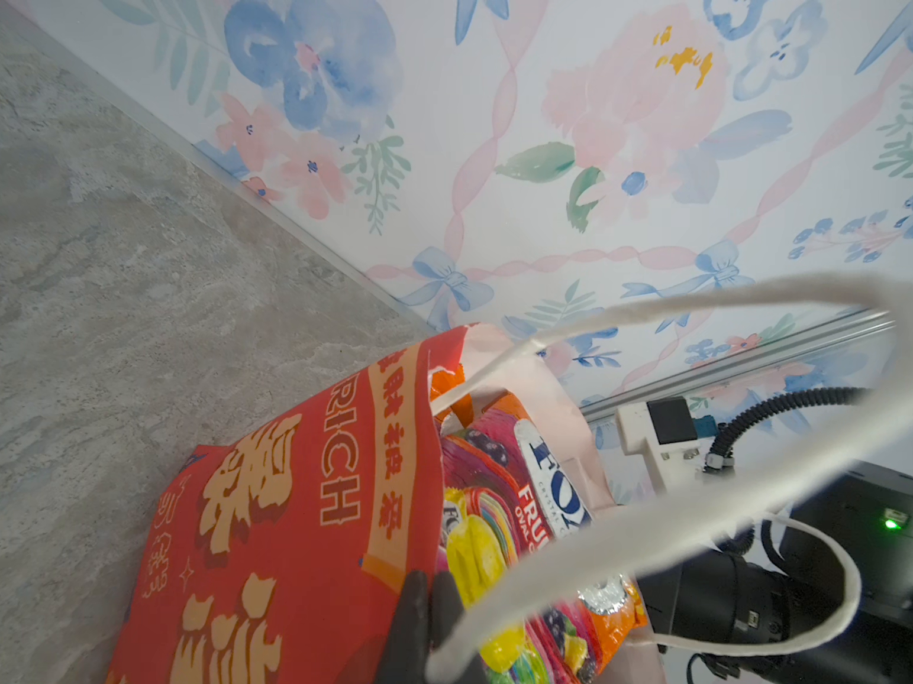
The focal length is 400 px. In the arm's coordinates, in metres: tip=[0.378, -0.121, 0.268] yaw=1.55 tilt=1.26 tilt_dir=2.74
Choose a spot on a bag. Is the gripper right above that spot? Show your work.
Bag: pixel (296, 523)
Where the gripper would land: (337, 609)
Gap right in the image ≈ -0.006 m
Gap up in the image ≈ 0.025 m
Image right, in the arm's axes = (cos(yaw), sin(yaw)) = (cos(1.55), sin(1.55)) = (0.021, 1.000)
Image up, in the arm's axes = (-sin(yaw), cos(yaw)) = (-1.000, 0.021)
Move = gap right × image right + gap up × image up = -0.006 × (0.021, 1.000) + 0.025 × (-1.000, 0.021) = (-0.025, -0.005) m
Goal = tip + move = (0.378, -0.121) + (-0.025, -0.005) = (0.353, -0.126) m
Distance to move = √((-0.025)² + (-0.005)²) = 0.025 m
Lined up (within 0.02 m)? 0.025 ≥ 0.02, so no
